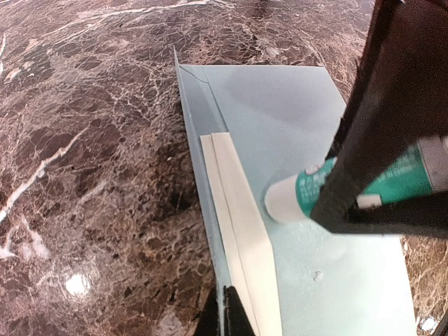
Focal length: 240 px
Operator question: is the green-and-white glue stick on the right of the gripper?
(a) Yes
(b) No
a
wrist cam says up or down from the gripper axis for the green-and-white glue stick?
(a) up
(b) down
a
At what distance from the camera does the green-and-white glue stick appear?
(a) 3 centimetres
(b) 5 centimetres
b
